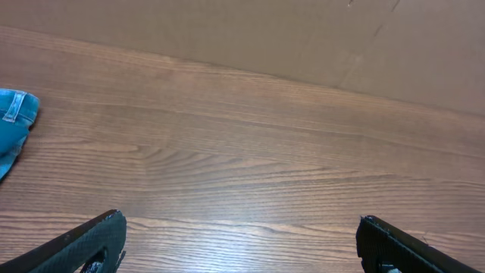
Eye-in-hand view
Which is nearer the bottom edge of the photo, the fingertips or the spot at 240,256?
the spot at 240,256
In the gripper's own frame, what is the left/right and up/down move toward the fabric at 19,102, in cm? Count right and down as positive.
[-33.2, 4.1]
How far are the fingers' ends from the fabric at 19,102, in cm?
43.4
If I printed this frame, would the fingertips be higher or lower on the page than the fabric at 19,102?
lower
